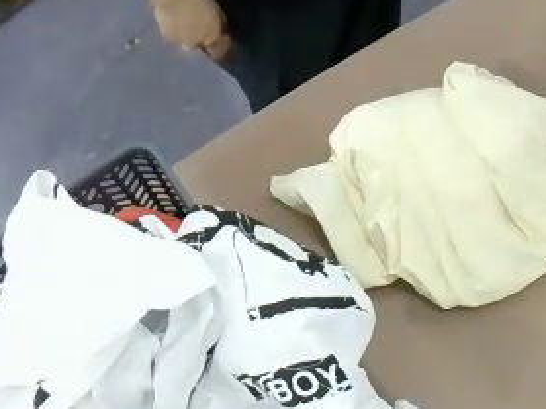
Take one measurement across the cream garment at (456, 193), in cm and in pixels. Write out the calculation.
Actual span ≈ 21.3 cm
Opposite edges: (375, 102), (533, 281)
Span in pixels = sqrt((533 - 375)^2 + (281 - 102)^2) = 239 px
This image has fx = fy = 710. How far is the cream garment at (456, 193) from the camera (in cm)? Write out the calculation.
Distance = focal length * actual span / span in pixels = 710 * 21.3 / 239 = 63.3 cm
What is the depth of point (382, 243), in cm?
60.3
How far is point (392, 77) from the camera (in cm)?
70.9
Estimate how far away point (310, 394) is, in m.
0.430
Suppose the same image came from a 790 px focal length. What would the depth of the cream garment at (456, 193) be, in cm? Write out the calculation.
Distance = focal length * actual span / span in pixels = 790 * 21.3 / 239 = 70.4 cm
